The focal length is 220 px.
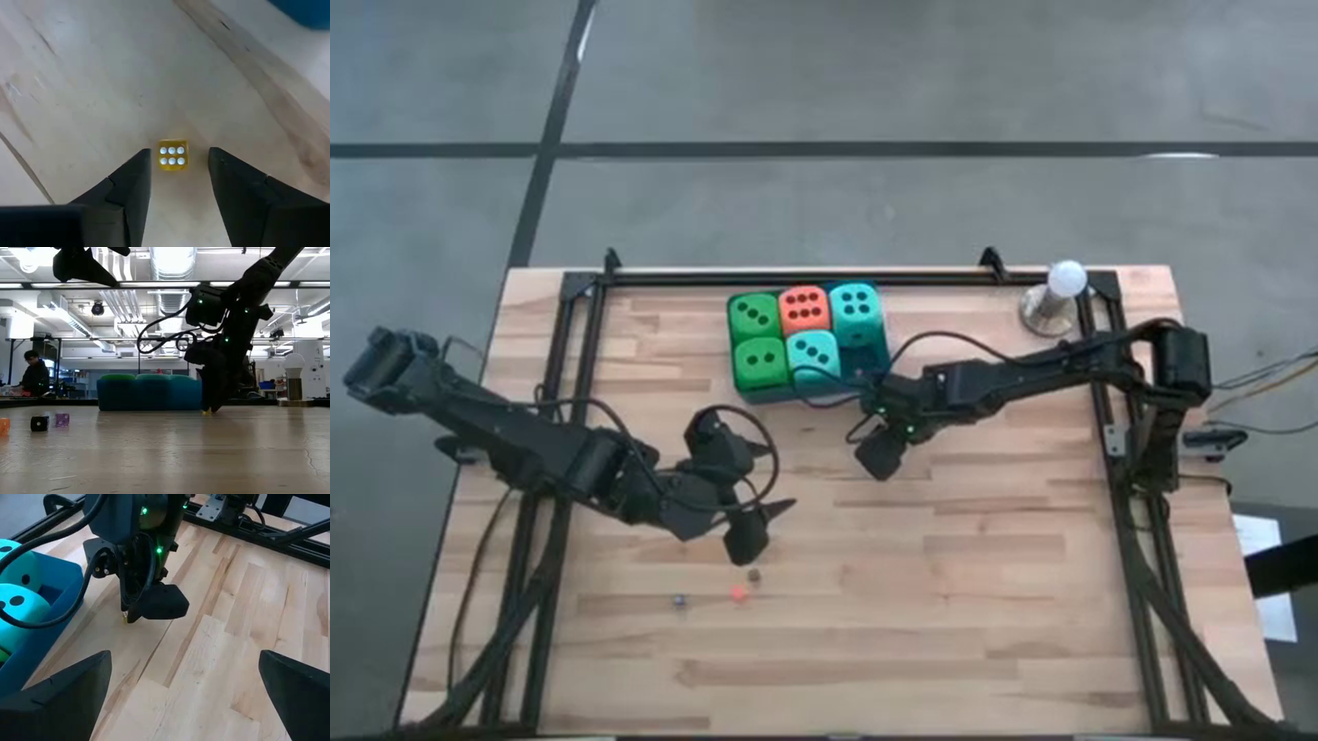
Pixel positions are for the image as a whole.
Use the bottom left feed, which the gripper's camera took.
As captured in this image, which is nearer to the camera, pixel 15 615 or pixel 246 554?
pixel 15 615

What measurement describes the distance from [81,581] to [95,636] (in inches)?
3.59

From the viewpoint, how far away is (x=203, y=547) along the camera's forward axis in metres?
0.530

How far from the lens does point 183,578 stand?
1.502 ft

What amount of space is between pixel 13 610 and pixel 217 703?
11.42 inches

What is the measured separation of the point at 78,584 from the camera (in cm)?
35.6

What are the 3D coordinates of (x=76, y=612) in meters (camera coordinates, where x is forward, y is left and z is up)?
(0.381, 0.151, 0.009)

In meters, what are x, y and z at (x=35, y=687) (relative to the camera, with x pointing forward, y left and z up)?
(0.068, 0.040, -0.022)

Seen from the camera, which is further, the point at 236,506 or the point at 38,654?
the point at 236,506

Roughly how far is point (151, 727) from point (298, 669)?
243mm

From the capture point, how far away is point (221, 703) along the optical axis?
308 millimetres

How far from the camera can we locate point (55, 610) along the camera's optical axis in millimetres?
314

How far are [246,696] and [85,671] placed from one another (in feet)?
0.967

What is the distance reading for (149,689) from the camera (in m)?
0.312

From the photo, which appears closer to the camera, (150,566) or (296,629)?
(150,566)

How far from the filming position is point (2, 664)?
255mm

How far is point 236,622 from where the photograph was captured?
0.400 meters
